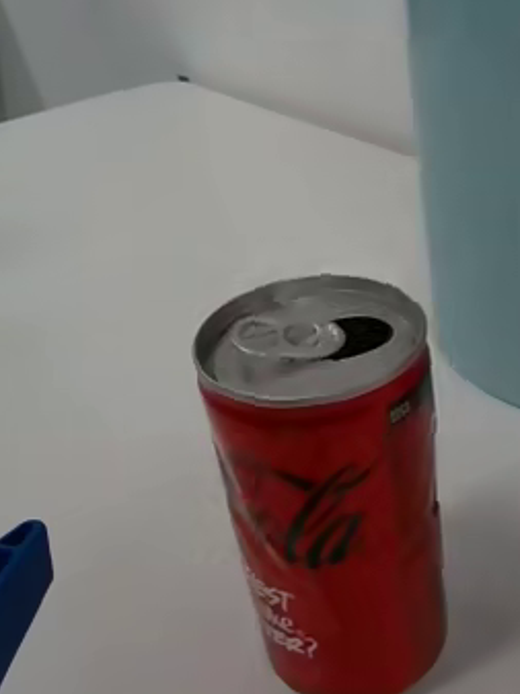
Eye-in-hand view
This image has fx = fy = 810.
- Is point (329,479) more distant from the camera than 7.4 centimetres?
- Yep.
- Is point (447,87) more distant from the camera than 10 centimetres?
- Yep.
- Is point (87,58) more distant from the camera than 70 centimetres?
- Yep.
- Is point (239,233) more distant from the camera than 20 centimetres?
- Yep.
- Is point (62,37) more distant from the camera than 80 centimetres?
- Yep.
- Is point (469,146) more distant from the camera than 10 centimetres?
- Yep.
